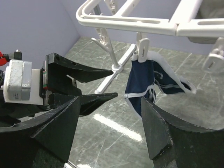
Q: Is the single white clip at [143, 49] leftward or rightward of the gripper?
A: It's right for the single white clip at [143, 49].
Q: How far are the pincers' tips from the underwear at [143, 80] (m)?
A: Distance is 0.130 meters.
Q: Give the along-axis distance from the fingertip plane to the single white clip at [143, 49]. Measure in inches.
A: About 3.8 inches along the axis.
